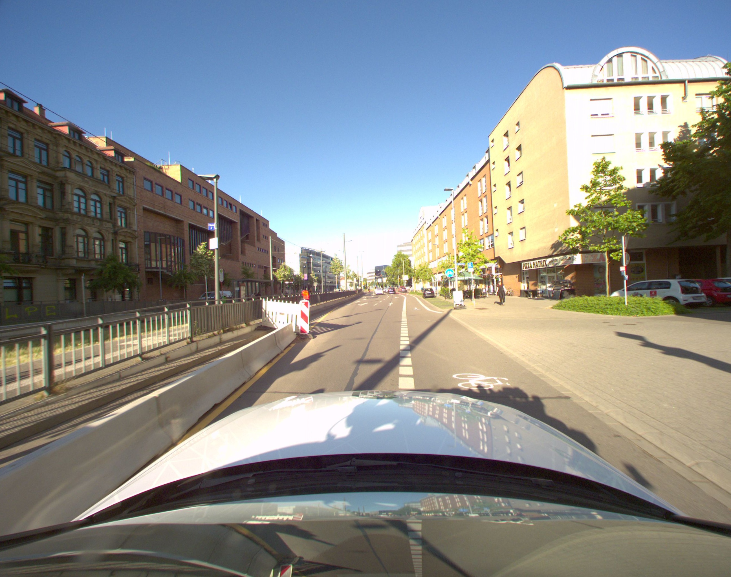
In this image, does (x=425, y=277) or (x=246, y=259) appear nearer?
(x=425, y=277)

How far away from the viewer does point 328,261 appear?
41.6m

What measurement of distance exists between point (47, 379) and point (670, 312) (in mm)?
18834

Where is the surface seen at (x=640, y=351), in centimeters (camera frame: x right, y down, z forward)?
(579, 137, 587)

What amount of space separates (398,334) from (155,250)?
152 feet

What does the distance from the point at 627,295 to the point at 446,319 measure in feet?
28.5

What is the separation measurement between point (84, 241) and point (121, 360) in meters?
31.8

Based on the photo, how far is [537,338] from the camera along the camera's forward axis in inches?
301

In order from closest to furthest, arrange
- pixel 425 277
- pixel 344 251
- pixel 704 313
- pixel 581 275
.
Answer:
pixel 704 313
pixel 581 275
pixel 344 251
pixel 425 277

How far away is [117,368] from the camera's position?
4719mm

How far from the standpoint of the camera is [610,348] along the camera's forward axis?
6.18 metres

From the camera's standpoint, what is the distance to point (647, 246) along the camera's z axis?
810 inches

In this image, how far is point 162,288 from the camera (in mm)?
38355

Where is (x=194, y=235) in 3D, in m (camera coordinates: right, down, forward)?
(-29.70, -8.56, 46.07)

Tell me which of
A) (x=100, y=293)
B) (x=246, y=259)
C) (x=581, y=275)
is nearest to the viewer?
(x=581, y=275)

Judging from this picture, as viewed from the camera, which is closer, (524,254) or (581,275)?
(581,275)

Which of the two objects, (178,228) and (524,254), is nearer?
(524,254)

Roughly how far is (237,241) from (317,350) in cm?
5932

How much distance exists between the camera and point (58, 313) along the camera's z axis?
13459 mm

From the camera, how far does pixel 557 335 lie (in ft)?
26.0

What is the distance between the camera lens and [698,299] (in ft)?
42.5

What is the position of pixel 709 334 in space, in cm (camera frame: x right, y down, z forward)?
(878, 121, 709)

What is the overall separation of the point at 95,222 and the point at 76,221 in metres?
1.77
